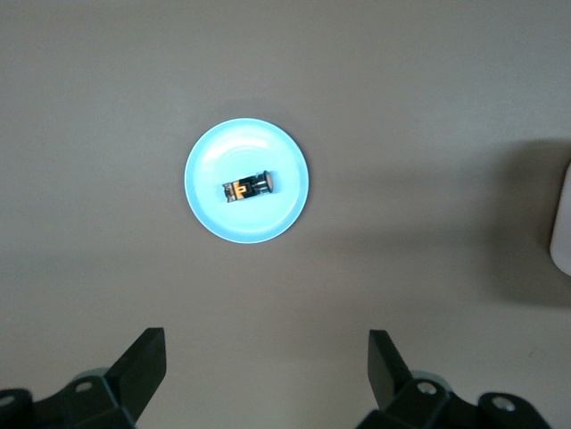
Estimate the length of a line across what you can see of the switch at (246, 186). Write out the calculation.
Real size ≈ 6.8 cm
Edges: (225, 192), (271, 180)
Apparent size = √((271 - 225)² + (192 - 180)²) = 48 px
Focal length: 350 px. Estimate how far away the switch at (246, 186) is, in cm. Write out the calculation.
Depth = focal length × real size / apparent size = 350 × 6.8 / 48 = 49.6 cm
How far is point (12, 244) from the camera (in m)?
0.568
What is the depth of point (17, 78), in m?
0.520
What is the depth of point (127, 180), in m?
0.540
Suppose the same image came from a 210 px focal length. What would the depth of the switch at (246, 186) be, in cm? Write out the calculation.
Depth = focal length × real size / apparent size = 210 × 6.8 / 48 = 29.8 cm
